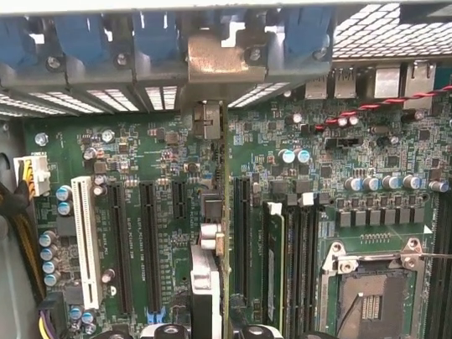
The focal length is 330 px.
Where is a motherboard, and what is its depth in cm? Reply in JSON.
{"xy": [345, 190], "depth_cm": 22.3}
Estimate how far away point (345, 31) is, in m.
0.13
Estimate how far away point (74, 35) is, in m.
0.09
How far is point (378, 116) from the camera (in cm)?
21.5
